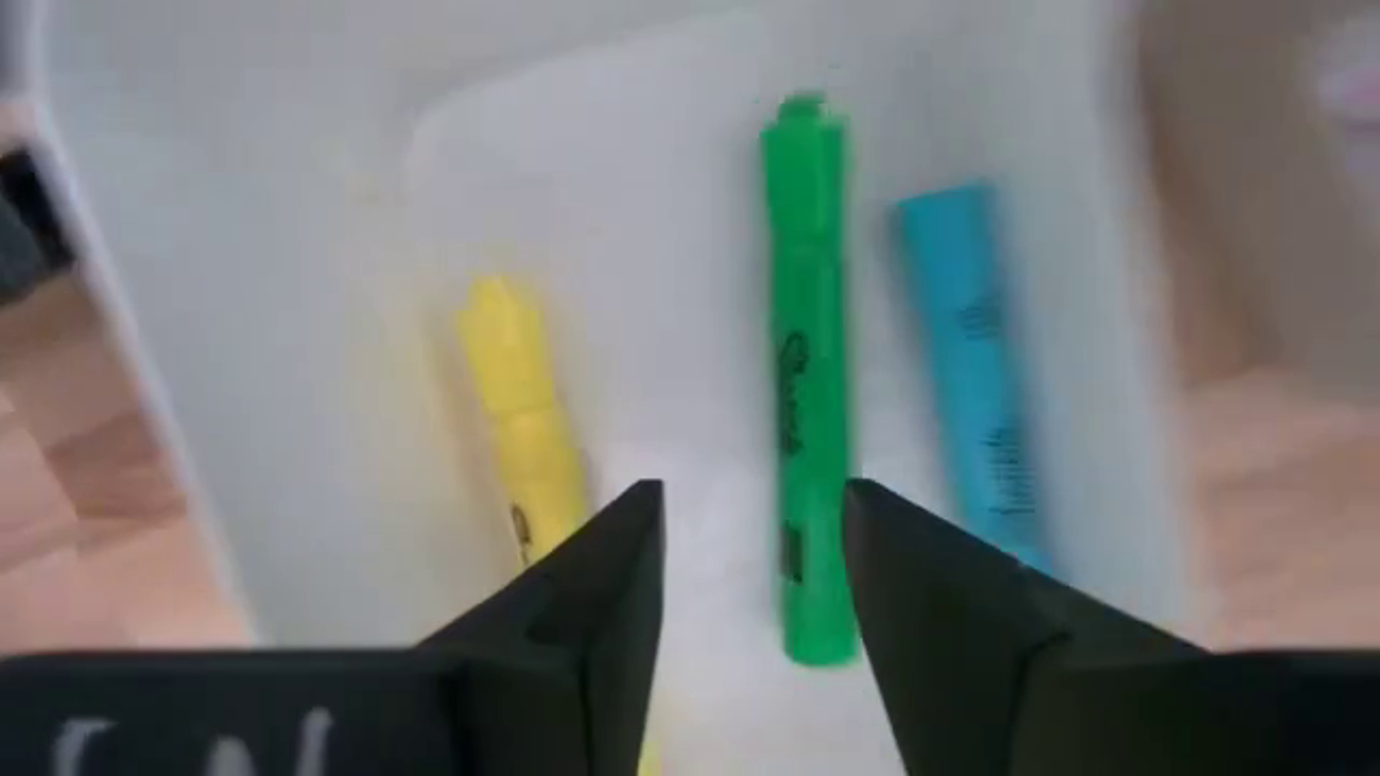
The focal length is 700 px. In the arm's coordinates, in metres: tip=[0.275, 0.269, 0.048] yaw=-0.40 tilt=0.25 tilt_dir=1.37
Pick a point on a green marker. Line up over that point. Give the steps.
Green marker: at (805, 386)
Where the gripper would land: (752, 451)
Offset right in the picture ≈ 0.010 m
Offset up in the picture ≈ 0.016 m
Picture right, in the arm's axes = (cos(yaw), sin(yaw)) = (cos(-0.40), sin(-0.40)) = (0.921, -0.389)
Picture up, in the arm's axes = (-sin(yaw), cos(yaw)) = (0.389, 0.921)
Move = offset right · picture right + offset up · picture up = 0.010 · (0.921, -0.389) + 0.016 · (0.389, 0.921) = (0.015, 0.011) m
Goal = tip + move = (0.275, 0.269) + (0.015, 0.011) = (0.290, 0.280) m
Distance to move = √(0.015² + 0.011²) = 0.019 m
Already lined up (within 0.02 m)? 0.019 < 0.02, so yes
